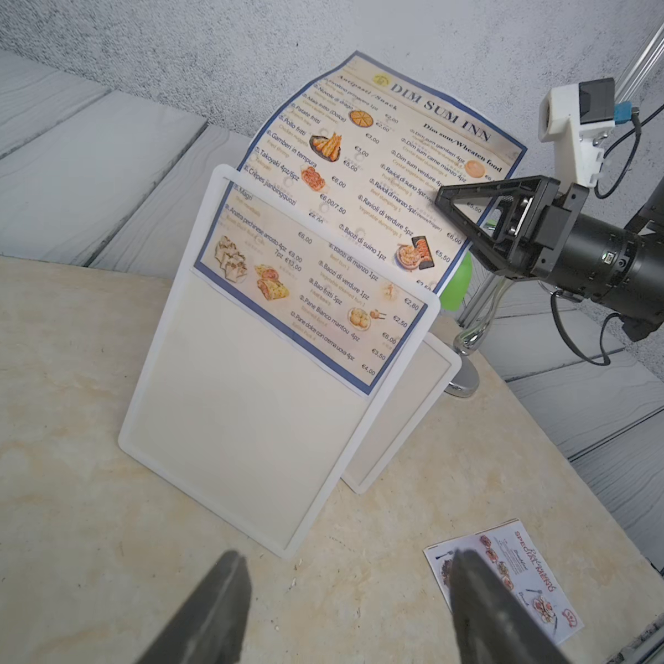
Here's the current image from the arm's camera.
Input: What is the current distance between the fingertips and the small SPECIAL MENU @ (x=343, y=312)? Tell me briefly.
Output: 9.4 inches, roughly.
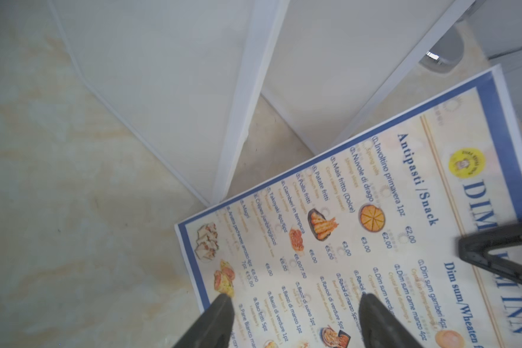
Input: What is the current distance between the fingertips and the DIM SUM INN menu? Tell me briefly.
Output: 3.3 inches, roughly.
